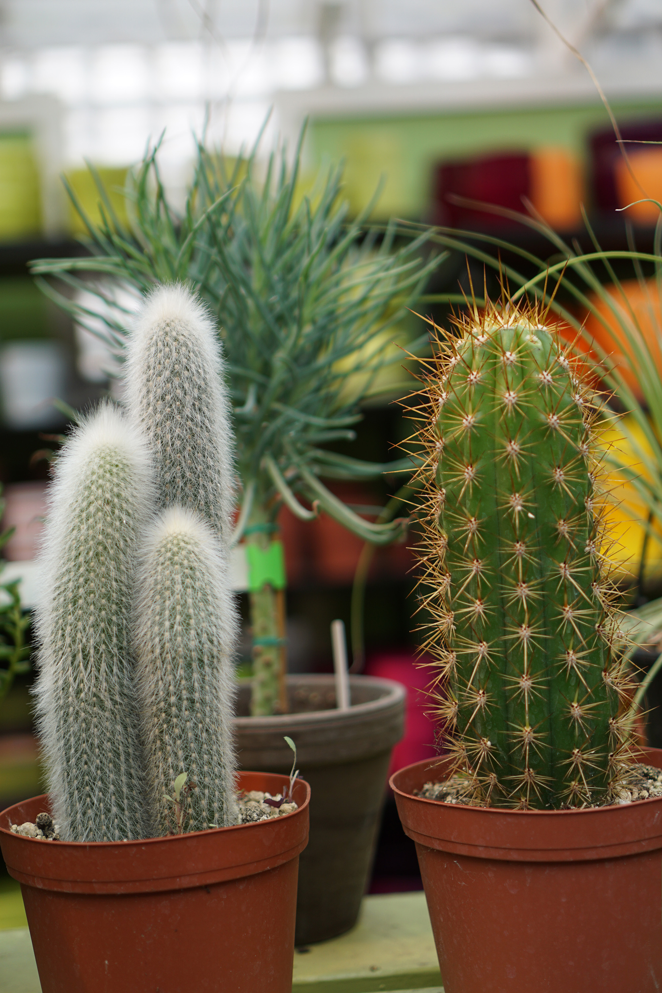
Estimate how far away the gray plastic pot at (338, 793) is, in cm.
95.7
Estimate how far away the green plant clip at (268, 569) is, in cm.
102.1
